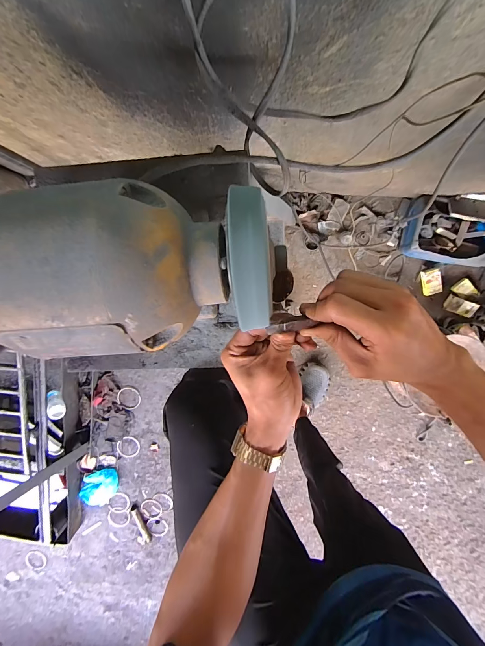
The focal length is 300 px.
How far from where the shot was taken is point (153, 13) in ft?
1.261

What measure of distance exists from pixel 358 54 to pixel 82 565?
6.818 feet

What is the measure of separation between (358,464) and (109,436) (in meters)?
1.073

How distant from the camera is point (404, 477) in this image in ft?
4.155

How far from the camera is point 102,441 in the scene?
1.304 m

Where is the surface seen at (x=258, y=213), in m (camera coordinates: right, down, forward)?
(0.010, -0.070, 0.192)

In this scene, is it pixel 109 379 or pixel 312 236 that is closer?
pixel 312 236

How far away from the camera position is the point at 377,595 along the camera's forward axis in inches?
15.29

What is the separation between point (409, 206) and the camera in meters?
1.033

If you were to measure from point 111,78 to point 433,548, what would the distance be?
1.967 m

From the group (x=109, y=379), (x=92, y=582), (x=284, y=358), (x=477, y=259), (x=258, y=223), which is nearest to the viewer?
(x=258, y=223)

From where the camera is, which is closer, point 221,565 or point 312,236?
point 221,565

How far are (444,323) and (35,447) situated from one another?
1606 millimetres

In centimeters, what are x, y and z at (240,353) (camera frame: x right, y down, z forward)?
(-0.2, 3.1, 29.7)

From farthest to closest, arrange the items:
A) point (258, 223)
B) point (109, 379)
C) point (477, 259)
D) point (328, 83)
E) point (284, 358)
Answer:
point (109, 379) > point (477, 259) > point (328, 83) > point (284, 358) > point (258, 223)

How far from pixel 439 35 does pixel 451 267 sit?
0.869m

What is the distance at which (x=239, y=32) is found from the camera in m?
0.397

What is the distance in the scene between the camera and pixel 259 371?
0.920 feet

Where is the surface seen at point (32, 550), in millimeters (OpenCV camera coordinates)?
(-1014, 1096, 1448)

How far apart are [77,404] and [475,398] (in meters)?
1.361

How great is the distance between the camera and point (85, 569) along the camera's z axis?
145.1cm

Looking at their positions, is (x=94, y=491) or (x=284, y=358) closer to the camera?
(x=284, y=358)

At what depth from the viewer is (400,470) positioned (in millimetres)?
1263
